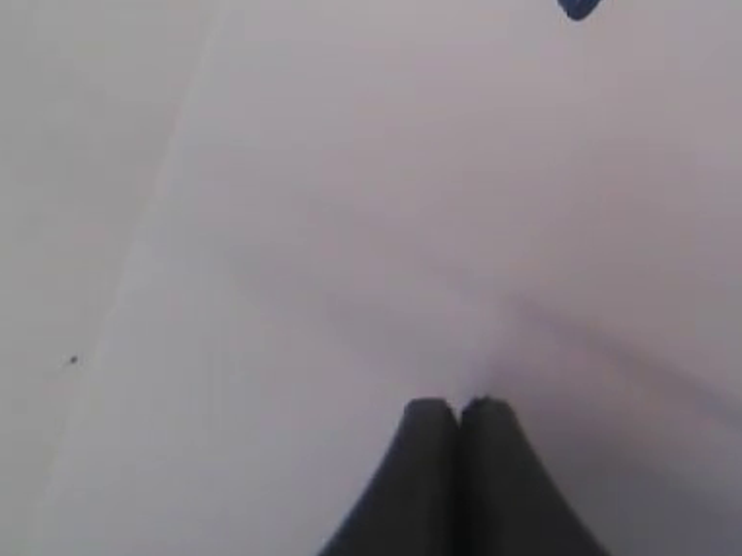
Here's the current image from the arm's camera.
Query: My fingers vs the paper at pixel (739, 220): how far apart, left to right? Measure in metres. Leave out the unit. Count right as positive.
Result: 0.044
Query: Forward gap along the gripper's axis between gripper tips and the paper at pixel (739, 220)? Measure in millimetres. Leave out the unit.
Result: 38
